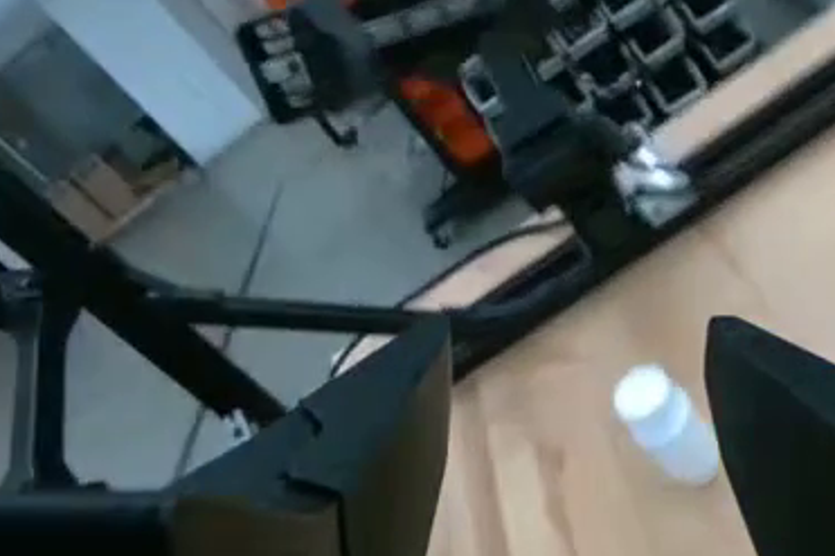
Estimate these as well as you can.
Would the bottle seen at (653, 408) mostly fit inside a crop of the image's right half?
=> yes
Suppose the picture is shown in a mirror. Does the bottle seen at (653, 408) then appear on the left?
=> yes
